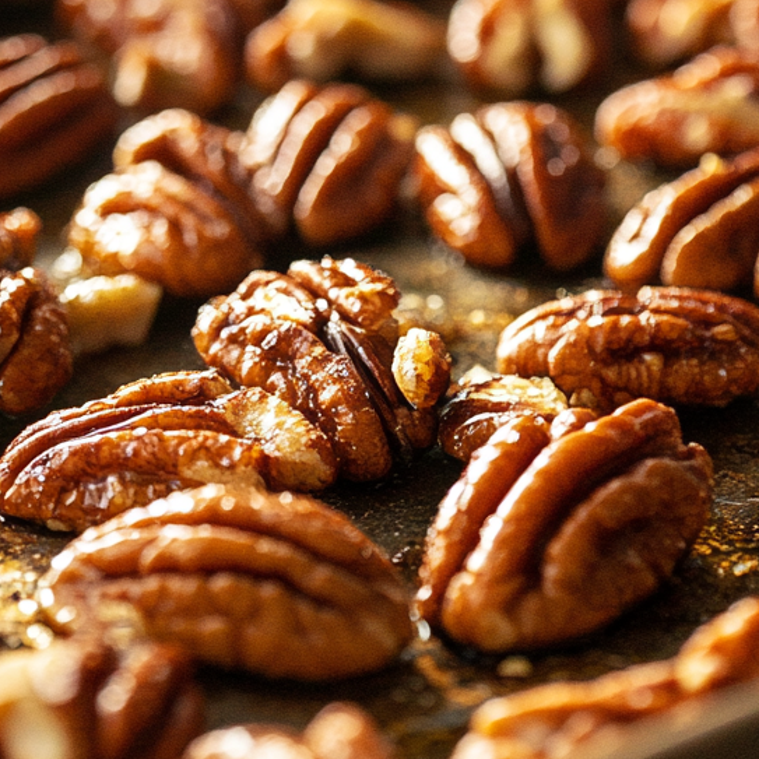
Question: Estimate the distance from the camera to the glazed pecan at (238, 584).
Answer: Depth: 23.8 centimeters.

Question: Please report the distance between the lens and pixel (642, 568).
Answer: Around 24.5 centimeters.

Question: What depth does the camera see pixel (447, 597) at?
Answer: Roughly 24.1 centimeters from the viewpoint.

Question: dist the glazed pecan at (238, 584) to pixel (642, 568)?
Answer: Somewhere around 3.5 centimeters.

